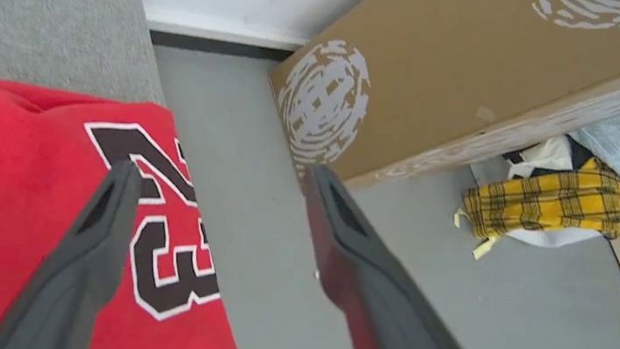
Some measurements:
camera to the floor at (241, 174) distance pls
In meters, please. 0.729
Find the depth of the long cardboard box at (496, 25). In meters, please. 0.545
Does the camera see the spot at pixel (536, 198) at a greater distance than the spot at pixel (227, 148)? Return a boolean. true
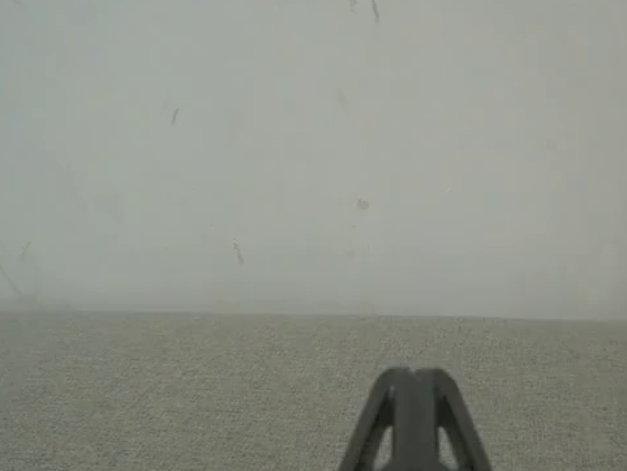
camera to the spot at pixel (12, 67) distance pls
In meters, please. 0.604
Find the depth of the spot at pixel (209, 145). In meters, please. 0.581
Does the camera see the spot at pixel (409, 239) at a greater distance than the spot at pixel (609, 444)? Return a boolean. true
